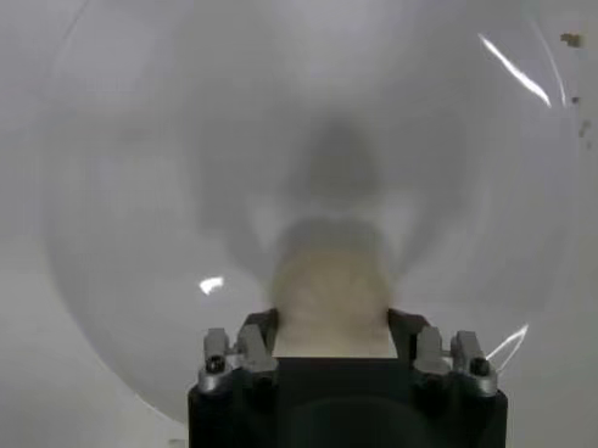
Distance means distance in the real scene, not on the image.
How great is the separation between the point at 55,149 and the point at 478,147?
0.25 m

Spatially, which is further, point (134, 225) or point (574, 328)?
point (574, 328)

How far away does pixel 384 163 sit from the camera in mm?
248

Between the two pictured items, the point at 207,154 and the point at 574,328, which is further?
the point at 574,328

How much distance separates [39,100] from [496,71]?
0.27 m

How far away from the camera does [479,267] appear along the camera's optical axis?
25.7 cm

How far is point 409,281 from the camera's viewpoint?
25.5cm

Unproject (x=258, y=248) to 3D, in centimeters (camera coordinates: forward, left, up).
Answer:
(24.6, 2.4, -1.5)

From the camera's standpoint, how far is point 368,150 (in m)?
0.25

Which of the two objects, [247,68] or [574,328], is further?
[574,328]

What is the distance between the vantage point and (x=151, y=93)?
9.03 inches

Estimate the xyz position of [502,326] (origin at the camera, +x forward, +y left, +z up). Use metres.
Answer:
(0.262, -0.138, -0.069)

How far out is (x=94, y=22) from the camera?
0.703 ft

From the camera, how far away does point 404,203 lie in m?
0.25

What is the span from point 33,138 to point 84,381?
15.1 centimetres

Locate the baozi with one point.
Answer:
(331, 292)

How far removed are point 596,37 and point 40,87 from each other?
0.35 metres

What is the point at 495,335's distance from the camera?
26.3 cm
